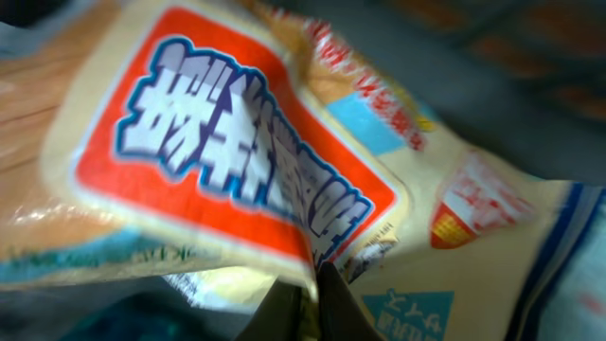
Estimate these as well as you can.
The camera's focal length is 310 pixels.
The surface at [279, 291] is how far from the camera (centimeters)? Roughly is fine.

7 centimeters

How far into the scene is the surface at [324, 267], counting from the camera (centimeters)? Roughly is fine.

9 centimeters

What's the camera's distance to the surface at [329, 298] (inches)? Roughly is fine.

3 inches

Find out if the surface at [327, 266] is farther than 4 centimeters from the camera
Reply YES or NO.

YES

